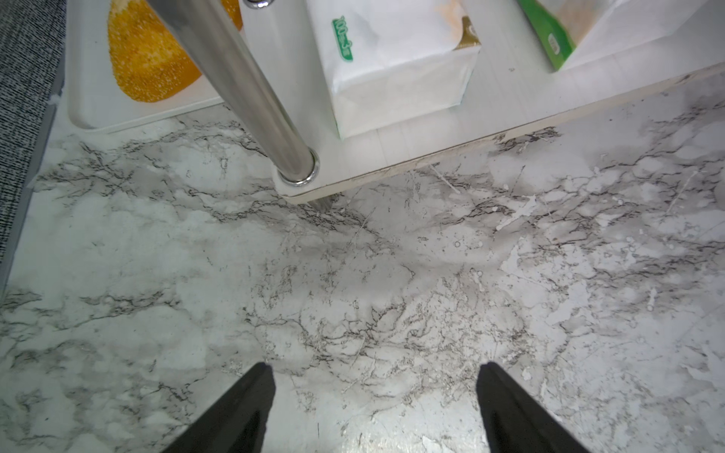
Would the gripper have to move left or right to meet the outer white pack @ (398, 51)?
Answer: Right
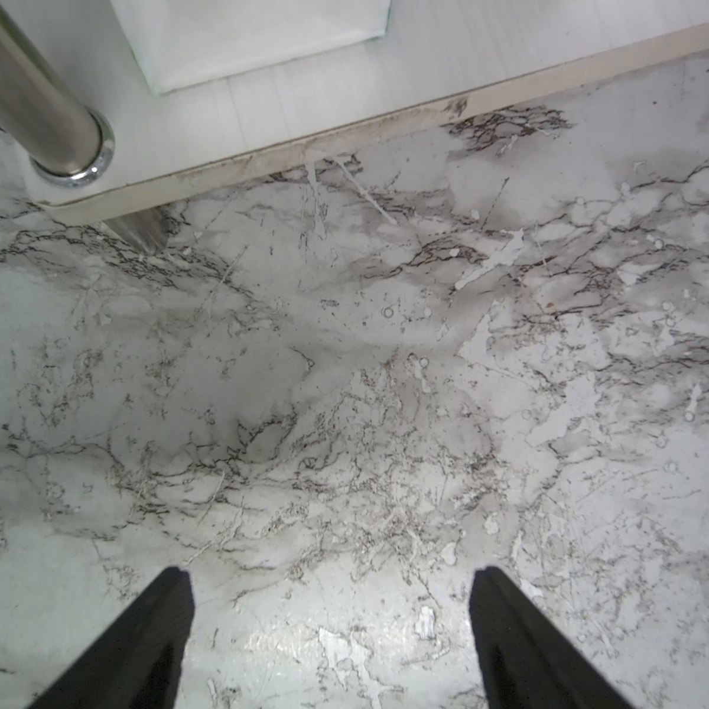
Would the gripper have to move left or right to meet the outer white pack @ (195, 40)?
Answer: Left
